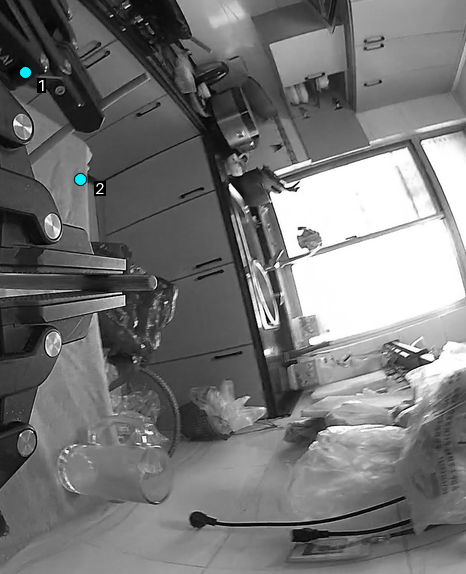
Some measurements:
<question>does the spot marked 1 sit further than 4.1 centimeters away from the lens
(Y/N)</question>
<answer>Y</answer>
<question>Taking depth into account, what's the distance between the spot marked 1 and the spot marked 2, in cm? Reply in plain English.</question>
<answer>Roughly 56.4 centimeters.</answer>
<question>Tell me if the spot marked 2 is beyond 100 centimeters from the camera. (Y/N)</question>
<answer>N</answer>
